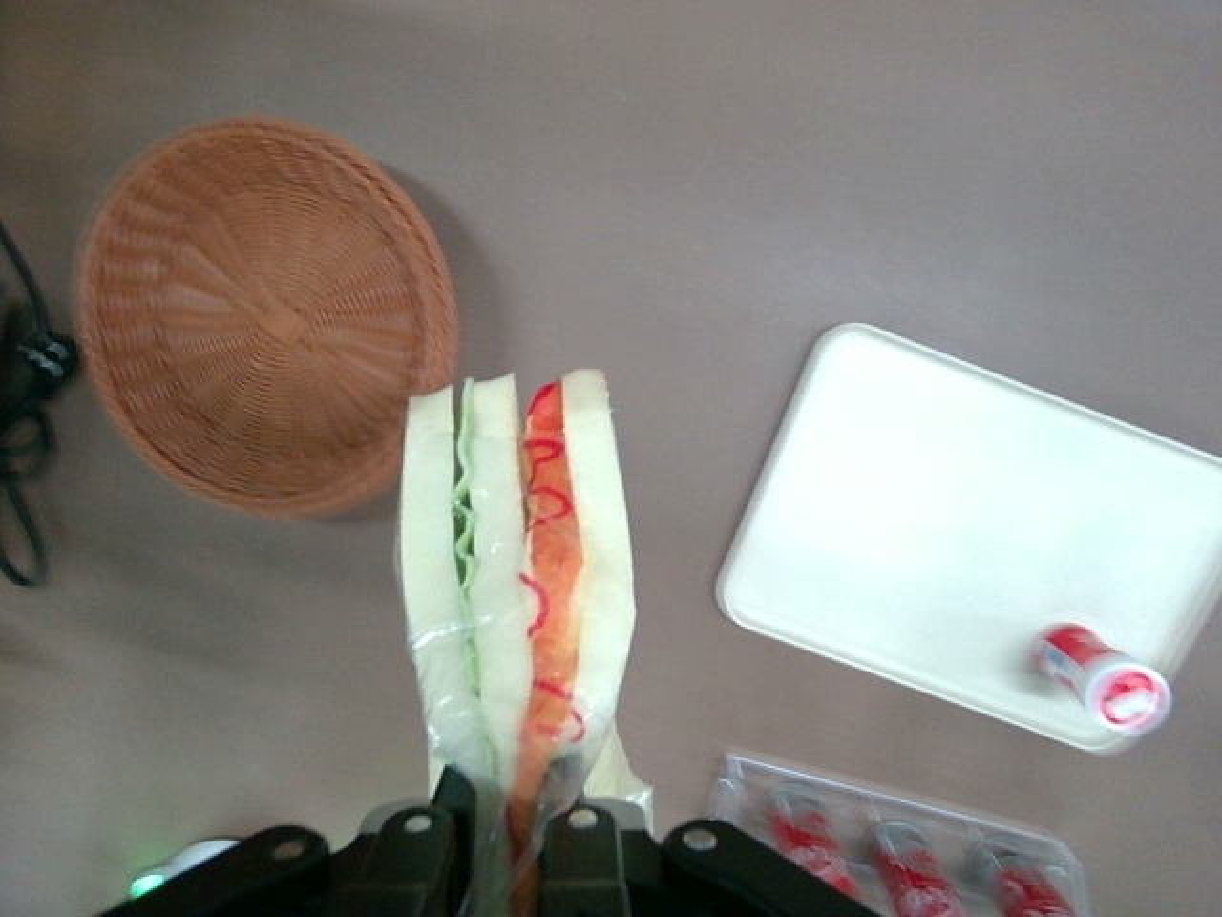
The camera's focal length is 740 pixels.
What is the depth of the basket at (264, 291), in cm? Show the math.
Physical size ≈ 29.0 cm
Edge pixels: (170, 479), (356, 151)
Apparent size = √((356 - 170)² + (479 - 151)²) = 377 px
Depth = focal length × physical size / apparent size = 740 × 29.0 / 377 = 56.9 cm
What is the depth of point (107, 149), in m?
0.59
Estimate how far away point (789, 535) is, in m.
0.61
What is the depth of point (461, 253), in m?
0.59
